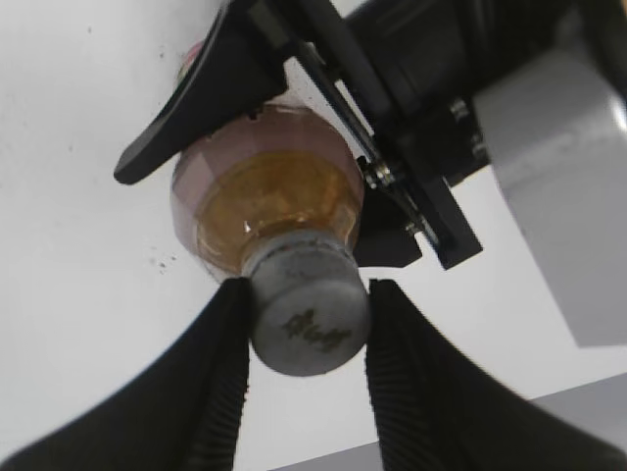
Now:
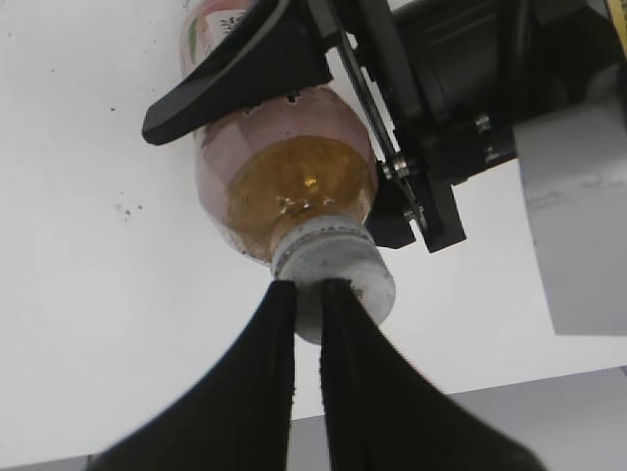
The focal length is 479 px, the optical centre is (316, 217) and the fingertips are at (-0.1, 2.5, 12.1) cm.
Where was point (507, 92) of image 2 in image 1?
[478, 68]
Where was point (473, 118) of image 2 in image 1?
[447, 105]
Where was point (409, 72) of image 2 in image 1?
[367, 70]
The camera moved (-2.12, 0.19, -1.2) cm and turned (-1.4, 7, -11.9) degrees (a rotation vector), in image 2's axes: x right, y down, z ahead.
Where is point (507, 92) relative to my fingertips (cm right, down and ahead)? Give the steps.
In image 1: (478, 68)
Lens distortion: small
With the camera's turn undone = (478, 68) rotated by (1.4, -7, 11.9) degrees = (444, 91)
Shift in x = 444 − 507 = -63 px
Pixels from centre = 444 − 316 = 128 px
Depth = (focal length × move right − pixels from centre × move ahead) / shift = (479 × (-2.12) − 128 × (-1.2)) / (-63) = (-1015.48 − (-153.6)) / (-63) = -861.88 / (-63) = 13.7 cm
Right of the camera = (x − centre x) × depth / focal length = (507 − 316) × 13.7 / 479 = 5.5 cm
Down from the camera = (y − centre y) × depth / focal length = (92 − 217) × 13.7 / 479 = -3.6 cm
Offset = (right, down, depth) − fingertips = (5.5, -3.6, 13.7) − (-0.1, 2.5, 12.1) = (5.6, -6.1, 1.6) cm
Is that point where the fingertips would close? no
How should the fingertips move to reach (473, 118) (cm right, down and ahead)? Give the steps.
In image 1: (447, 105)
Lens distortion: small
With the camera's turn undone = (447, 105) rotated by (1.4, -7, 11.9) degrees = (408, 119)
Shift in x = 408 − 473 = -65 px
Pixels from centre = 408 − 316 = 92 px
Depth = (focal length × move right − pixels from centre × move ahead) / shift = (479 × (-2.12) − 92 × (-1.2)) / (-65) = (-1015.48 − (-110.4)) / (-65) = -905.08 / (-65) = 13.9 cm
Right of the camera = (x − centre x) × depth / focal length = (473 − 316) × 13.9 / 479 = 4.6 cm
Down from the camera = (y − centre y) × depth / focal length = (118 − 217) × 13.9 / 479 = -2.9 cm
Offset = (right, down, depth) − fingertips = (4.6, -2.9, 13.9) − (-0.1, 2.5, 12.1) = (4.7, -5.4, 1.8) cm
Is that point where the fingertips would close? no
